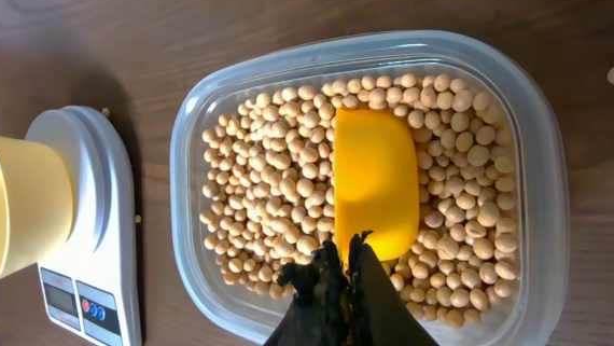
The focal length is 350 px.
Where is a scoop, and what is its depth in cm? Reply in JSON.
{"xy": [373, 178], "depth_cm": 12.8}
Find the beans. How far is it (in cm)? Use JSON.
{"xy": [262, 195], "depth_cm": 16.5}
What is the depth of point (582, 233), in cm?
14.9
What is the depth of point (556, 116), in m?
0.153
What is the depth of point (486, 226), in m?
0.125
